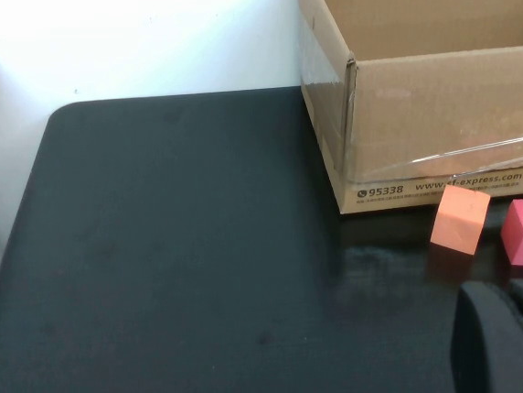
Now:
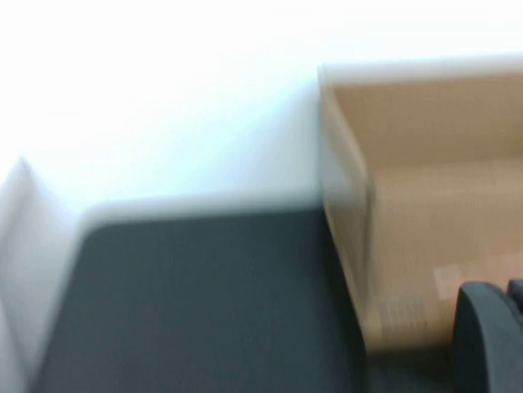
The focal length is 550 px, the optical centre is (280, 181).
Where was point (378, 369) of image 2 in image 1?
[357, 243]
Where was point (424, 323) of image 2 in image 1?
[405, 198]
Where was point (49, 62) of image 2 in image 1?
out of view
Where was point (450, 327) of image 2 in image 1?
[430, 202]
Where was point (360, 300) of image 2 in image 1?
[341, 176]
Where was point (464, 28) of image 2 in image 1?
out of view
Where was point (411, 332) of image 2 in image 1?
[392, 208]
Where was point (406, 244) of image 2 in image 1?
[390, 117]
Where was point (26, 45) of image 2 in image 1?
out of view
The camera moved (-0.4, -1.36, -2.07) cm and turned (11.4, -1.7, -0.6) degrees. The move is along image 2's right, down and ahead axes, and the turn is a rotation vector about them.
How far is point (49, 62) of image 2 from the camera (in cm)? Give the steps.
In image 1: out of view, so can't triangulate
Estimated depth ≈ 55.5 cm
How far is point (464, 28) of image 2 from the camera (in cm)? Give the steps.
In image 1: out of view, so can't triangulate
Estimated depth ≈ 58.5 cm
